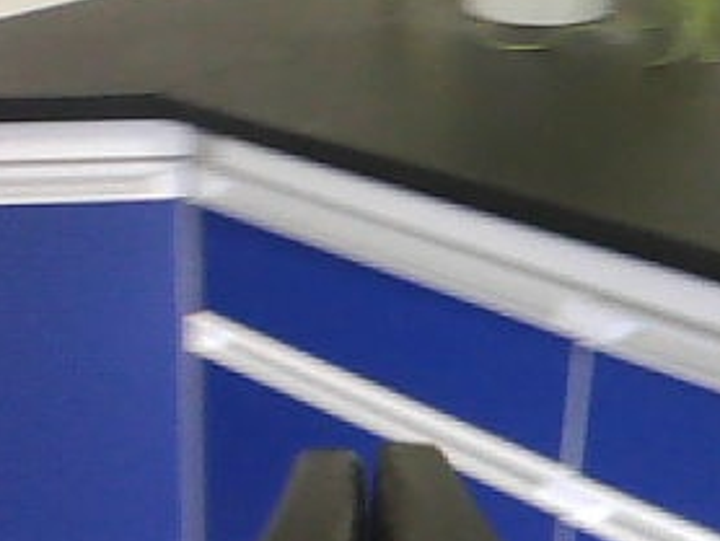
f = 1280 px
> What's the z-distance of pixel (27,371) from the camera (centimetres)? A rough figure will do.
114 cm
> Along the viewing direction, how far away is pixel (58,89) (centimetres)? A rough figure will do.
105 cm
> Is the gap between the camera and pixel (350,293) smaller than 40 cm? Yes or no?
No
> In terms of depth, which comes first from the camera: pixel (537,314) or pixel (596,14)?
Pixel (537,314)
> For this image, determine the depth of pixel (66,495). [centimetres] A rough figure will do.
121 cm
